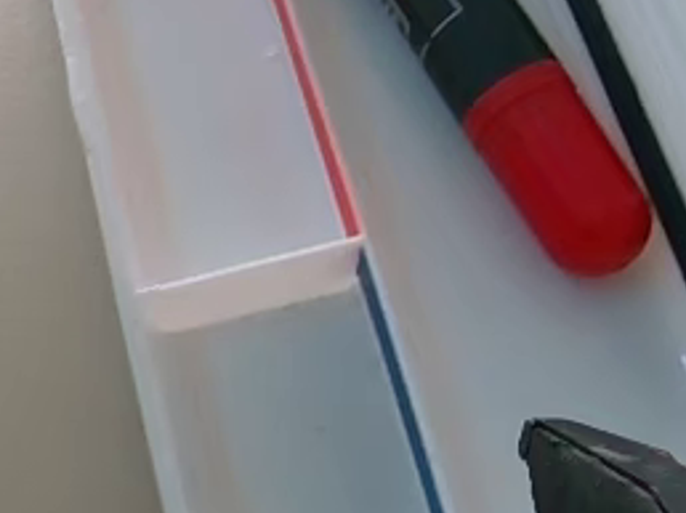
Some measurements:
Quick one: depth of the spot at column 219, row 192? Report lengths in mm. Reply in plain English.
The z-distance from the camera to the spot at column 219, row 192 is 165 mm.
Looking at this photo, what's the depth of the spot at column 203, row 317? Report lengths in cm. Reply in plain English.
Looking through the camera, the spot at column 203, row 317 is about 15.7 cm away.
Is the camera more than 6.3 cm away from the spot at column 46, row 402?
yes
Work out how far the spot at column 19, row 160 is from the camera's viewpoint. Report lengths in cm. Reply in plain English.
The camera is separated from the spot at column 19, row 160 by 17.7 cm.
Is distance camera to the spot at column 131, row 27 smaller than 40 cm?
yes
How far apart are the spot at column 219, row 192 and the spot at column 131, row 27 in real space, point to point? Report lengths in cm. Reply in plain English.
In the real scene, the spot at column 219, row 192 and the spot at column 131, row 27 are separated by 3.6 cm, point to point.
